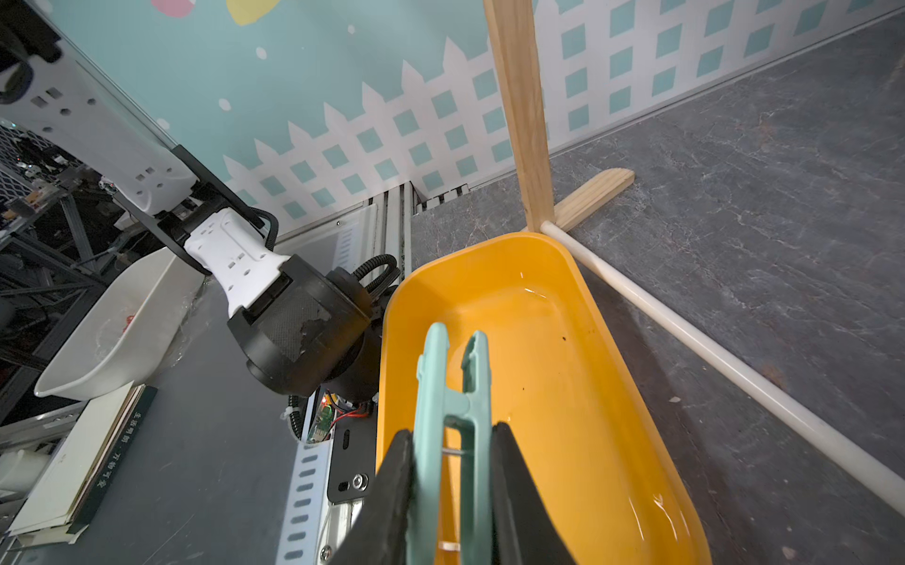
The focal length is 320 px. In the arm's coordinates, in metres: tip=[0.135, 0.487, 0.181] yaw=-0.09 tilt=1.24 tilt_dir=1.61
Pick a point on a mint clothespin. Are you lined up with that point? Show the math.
Mint clothespin: at (430, 372)
Spot straight below the gripper: (447, 454)
Offset right in the image ≈ 0.002 m
Offset up in the image ≈ 0.015 m
Image right, in the arm's axes = (cos(yaw), sin(yaw)) = (cos(-0.09), sin(-0.09)) = (0.996, -0.090)
Image up, in the arm's axes = (-sin(yaw), cos(yaw)) = (0.090, 0.996)
Move = offset right × image right + offset up × image up = 0.002 × (0.996, -0.090) + 0.015 × (0.090, 0.996) = (0.003, 0.015) m
Goal = tip + move = (0.135, 0.487) + (0.003, 0.015) = (0.138, 0.502) m
Distance to move = √(0.003² + 0.015²) = 0.015 m
Lined up (within 0.02 m)? 0.015 < 0.02, so yes
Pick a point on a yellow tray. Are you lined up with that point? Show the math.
Yellow tray: at (563, 366)
Spot straight below the gripper: (447, 454)
Offset right in the image ≈ 0.041 m
Offset up in the image ≈ 0.099 m
Image right, in the arm's axes = (cos(yaw), sin(yaw)) = (cos(-0.09), sin(-0.09)) = (0.996, -0.090)
Image up, in the arm's axes = (-sin(yaw), cos(yaw)) = (0.090, 0.996)
Move = offset right × image right + offset up × image up = 0.041 × (0.996, -0.090) + 0.099 × (0.090, 0.996) = (0.050, 0.095) m
Goal = tip + move = (0.135, 0.487) + (0.050, 0.095) = (0.185, 0.582) m
Distance to move = √(0.050² + 0.095²) = 0.107 m
Lined up (within 0.02 m)? 0.107 ≥ 0.02, so no
